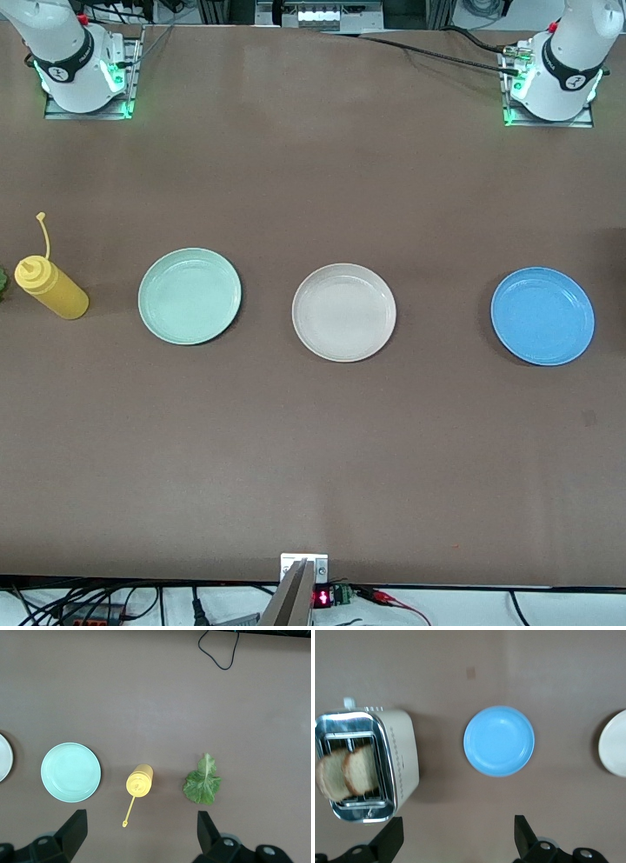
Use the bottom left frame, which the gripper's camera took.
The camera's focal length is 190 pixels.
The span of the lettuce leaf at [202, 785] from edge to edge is 0.11 m.
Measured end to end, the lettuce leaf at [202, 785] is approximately 0.16 m.
